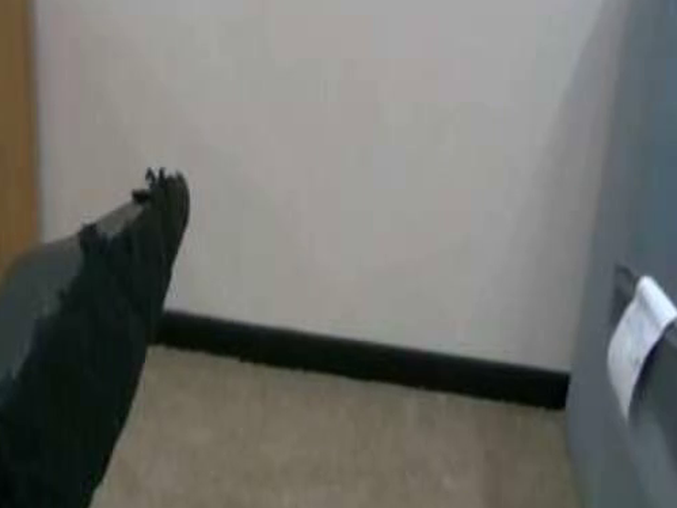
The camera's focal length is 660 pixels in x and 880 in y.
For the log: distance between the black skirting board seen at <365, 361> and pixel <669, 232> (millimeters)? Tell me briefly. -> Best guess: 484 mm.
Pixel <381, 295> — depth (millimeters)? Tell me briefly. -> About 1030 mm from the camera.
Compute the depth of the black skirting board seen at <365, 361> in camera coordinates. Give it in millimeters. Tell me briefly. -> Its depth is about 1056 mm.
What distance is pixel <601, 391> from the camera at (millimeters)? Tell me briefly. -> It's about 809 mm away.
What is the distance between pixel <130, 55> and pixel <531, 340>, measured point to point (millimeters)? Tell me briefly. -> I get 679 mm.
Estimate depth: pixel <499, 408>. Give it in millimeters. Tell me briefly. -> I'd say 1036 mm.
